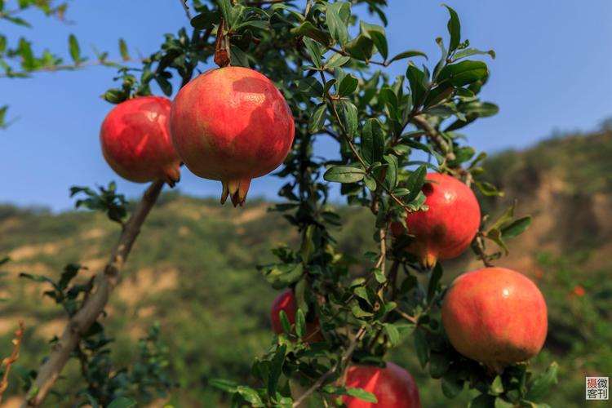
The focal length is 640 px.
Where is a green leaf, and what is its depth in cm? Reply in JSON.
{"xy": [463, 73], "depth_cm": 56.8}
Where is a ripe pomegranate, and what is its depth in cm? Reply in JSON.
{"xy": [232, 127], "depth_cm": 48.2}
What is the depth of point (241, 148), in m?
0.486
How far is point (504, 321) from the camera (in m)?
0.618
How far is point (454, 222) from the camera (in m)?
0.638
